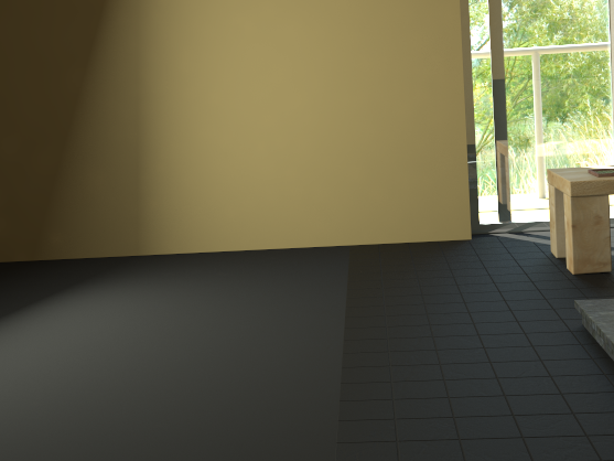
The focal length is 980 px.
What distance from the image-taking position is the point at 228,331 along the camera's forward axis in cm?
365

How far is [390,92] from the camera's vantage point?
507cm

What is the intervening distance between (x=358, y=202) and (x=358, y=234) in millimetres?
170

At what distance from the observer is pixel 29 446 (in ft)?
8.59

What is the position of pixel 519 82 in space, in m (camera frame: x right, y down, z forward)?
(1.13, -0.79, 5.19)

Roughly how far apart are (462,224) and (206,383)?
2442mm

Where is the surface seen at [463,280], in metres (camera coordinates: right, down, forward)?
(0.67, 0.21, 4.24)

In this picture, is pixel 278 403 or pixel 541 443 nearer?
pixel 541 443

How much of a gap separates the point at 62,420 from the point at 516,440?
125 centimetres

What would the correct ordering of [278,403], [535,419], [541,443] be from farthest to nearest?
1. [278,403]
2. [535,419]
3. [541,443]

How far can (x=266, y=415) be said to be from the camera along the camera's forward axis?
9.02 feet

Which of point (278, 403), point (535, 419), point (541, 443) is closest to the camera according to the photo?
point (541, 443)

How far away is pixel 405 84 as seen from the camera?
506 cm

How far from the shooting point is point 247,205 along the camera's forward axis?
205 inches

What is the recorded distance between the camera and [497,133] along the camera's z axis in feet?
17.2

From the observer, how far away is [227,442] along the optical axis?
8.42 feet

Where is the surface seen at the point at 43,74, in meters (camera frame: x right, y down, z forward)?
(-1.41, -0.84, 5.16)

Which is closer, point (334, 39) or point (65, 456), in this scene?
point (65, 456)

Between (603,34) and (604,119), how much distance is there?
1.47 feet

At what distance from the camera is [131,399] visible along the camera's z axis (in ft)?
9.66

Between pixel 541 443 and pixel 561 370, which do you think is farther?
pixel 561 370

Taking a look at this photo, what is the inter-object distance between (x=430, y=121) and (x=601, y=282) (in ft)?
4.61

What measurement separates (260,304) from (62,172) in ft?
5.82
